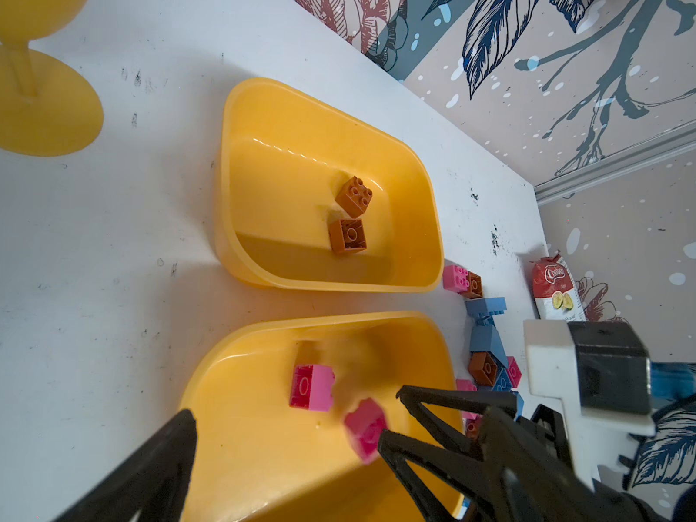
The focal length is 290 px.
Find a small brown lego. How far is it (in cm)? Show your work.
Position in the image: (355, 196)
Edges: (343, 185), (366, 209)
Size in the image = sqrt((366 - 343)^2 + (209 - 185)^2) = 33 px
True size: about 3.6 cm
Distance = focal length * true size / size in the image = 290 * 3.6 / 33 = 31.6 cm
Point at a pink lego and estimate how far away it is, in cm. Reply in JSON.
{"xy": [314, 377], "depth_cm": 23.2}
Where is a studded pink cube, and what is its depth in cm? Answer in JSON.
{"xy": [456, 283], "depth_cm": 42.1}
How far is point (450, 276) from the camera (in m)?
0.426
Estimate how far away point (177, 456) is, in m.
0.084
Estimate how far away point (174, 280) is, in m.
0.220
